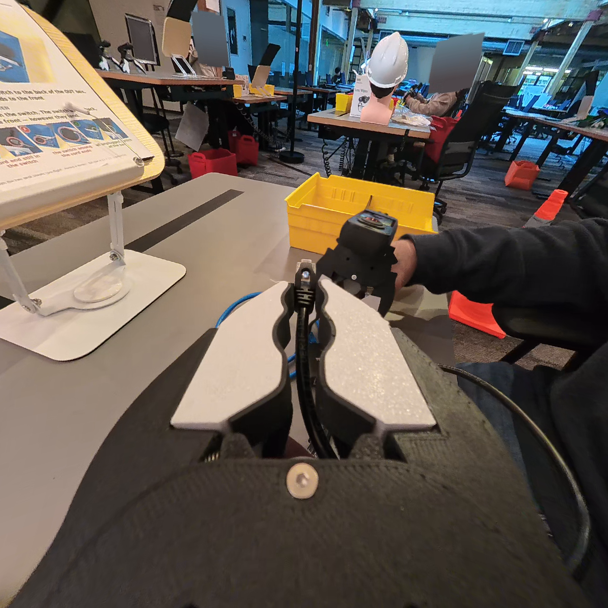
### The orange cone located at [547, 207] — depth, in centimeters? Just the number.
108.6

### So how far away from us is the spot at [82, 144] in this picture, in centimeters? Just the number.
31.2

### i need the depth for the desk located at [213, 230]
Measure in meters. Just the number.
0.581

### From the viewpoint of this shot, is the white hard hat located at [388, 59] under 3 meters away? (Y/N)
Y

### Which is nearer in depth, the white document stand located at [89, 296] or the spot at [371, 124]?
white document stand located at [89, 296]

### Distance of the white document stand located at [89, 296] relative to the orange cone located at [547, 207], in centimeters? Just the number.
158.3

